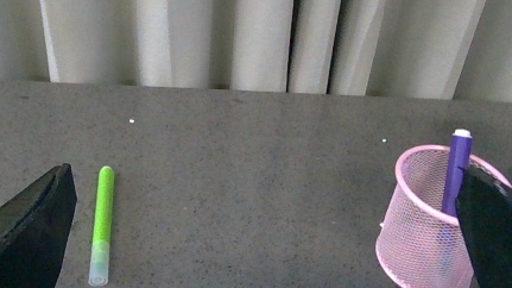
forward gap from the fingertips along the approach axis to the purple pen at pixel (460,152)	9.2 in
the purple pen at pixel (460,152) left or right of hand	right
